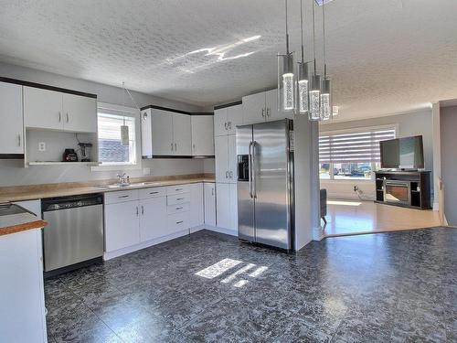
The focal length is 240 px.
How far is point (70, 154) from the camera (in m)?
3.388
